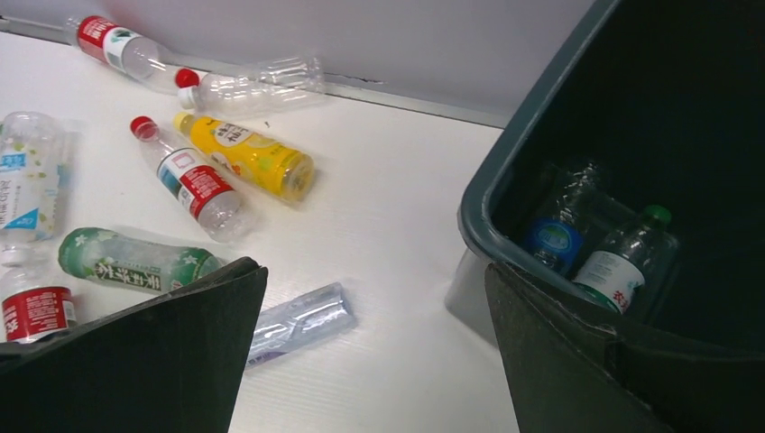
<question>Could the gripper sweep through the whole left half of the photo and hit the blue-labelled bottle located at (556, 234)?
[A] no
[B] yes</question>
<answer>[A]</answer>
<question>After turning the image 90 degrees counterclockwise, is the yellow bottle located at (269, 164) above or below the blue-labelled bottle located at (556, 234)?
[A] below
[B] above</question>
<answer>[A]</answer>
